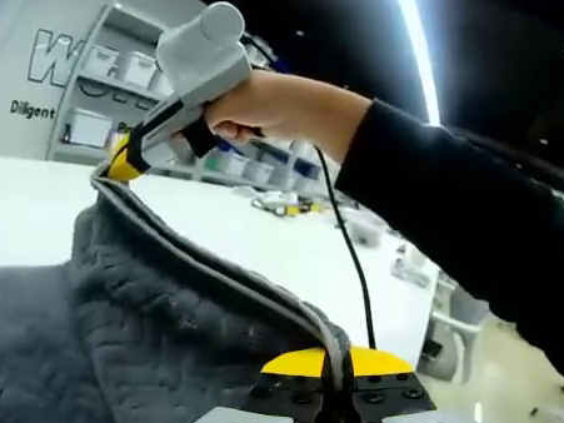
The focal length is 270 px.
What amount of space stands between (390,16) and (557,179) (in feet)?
14.553

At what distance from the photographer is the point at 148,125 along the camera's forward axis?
23.1cm

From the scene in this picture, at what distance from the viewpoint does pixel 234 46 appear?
7.01 inches

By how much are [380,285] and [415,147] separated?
440mm

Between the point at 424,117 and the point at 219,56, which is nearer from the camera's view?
the point at 219,56

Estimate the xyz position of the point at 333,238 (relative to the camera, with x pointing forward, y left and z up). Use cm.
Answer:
(93.4, -18.2, -9.6)

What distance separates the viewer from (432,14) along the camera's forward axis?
1.760 meters

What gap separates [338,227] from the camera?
124.3 cm

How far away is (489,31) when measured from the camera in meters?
1.519

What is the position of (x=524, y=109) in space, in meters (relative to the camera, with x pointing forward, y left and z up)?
(2.262, -3.148, 1.507)

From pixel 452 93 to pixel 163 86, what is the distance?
362.1cm

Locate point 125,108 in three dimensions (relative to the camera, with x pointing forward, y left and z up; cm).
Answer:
(221.9, 163.4, 104.3)

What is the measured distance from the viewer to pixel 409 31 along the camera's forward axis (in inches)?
72.02

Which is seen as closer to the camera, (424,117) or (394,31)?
(394,31)

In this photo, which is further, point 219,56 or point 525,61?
point 525,61

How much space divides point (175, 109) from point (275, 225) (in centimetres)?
65.3

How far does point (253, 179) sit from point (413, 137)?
3312 mm

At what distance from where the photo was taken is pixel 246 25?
2893 mm

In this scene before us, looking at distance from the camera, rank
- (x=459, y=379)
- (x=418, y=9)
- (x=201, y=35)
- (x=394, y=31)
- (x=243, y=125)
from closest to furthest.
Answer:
1. (x=201, y=35)
2. (x=243, y=125)
3. (x=459, y=379)
4. (x=418, y=9)
5. (x=394, y=31)

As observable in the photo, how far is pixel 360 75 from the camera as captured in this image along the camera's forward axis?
3.591 meters

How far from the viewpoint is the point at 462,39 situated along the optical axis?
1.875 meters

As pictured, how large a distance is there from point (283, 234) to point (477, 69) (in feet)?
10.498

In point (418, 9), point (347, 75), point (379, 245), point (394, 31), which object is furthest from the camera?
point (347, 75)
